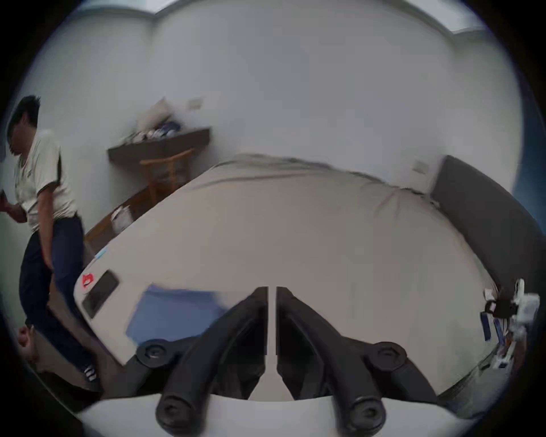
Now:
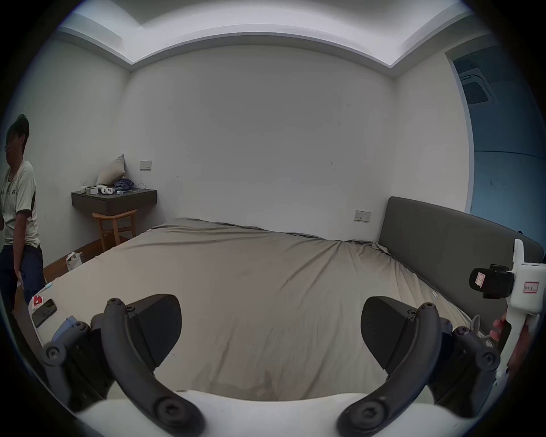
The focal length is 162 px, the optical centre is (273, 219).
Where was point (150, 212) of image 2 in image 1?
[202, 152]
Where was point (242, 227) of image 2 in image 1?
[308, 163]
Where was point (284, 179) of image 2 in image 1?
[353, 118]
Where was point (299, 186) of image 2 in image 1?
[367, 127]
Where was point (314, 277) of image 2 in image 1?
[390, 216]
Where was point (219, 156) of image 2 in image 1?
[283, 89]
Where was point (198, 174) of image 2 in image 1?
[259, 108]
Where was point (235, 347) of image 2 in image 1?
[355, 276]
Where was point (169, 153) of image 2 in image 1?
[222, 89]
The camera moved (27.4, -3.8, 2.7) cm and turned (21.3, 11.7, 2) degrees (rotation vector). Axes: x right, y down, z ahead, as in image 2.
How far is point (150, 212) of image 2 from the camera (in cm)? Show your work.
Match in image 1: (202, 152)
Lens distortion: too large to triangulate
Estimated depth ≈ 139.8 cm
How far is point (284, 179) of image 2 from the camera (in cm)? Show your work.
Match in image 1: (353, 118)
Lens distortion: too large to triangulate
Estimated depth ≈ 130.9 cm
